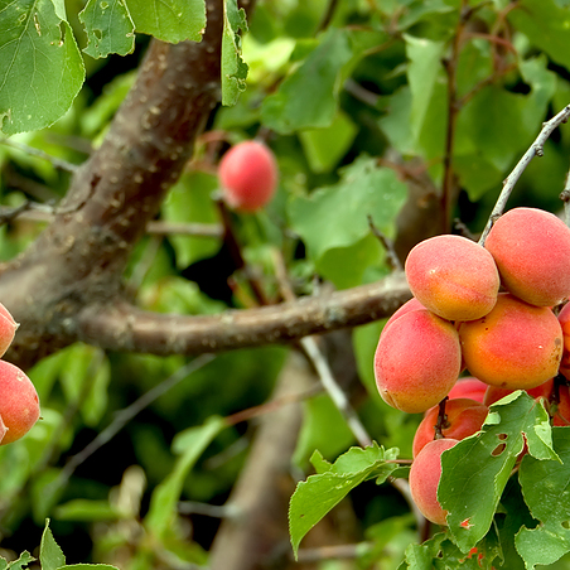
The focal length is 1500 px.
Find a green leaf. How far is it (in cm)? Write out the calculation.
Position in the image: (489, 465)
Opposite edges: (448, 531), (532, 399)
Size in pixels = sqrt((532 - 448)^2 + (531 - 399)^2) = 156 px
Actual size: about 6.2 cm
Depth = focal length * actual size / size in pixels = 1500 * 6.2 / 156 = 59.6 cm
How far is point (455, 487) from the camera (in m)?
0.591
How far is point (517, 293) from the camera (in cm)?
61.1
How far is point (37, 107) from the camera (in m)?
0.623
